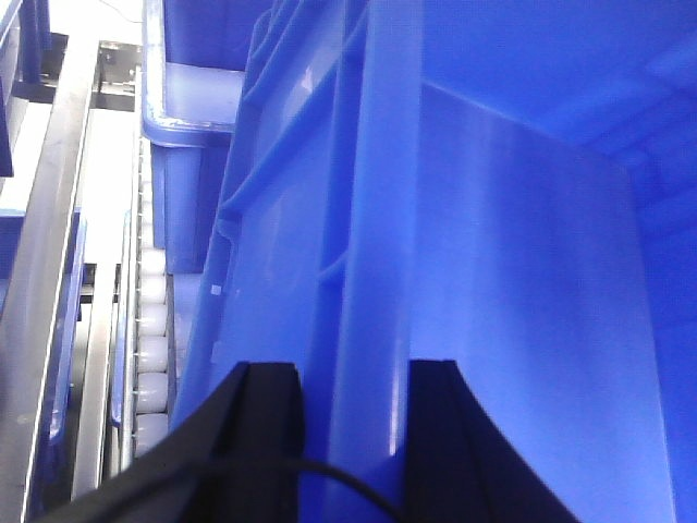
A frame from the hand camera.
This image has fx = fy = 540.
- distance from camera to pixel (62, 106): 611 millimeters
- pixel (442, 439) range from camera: 82 millimeters
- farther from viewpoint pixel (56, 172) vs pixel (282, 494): pixel (56, 172)
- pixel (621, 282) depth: 357 millimeters
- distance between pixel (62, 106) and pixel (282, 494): 641 millimeters
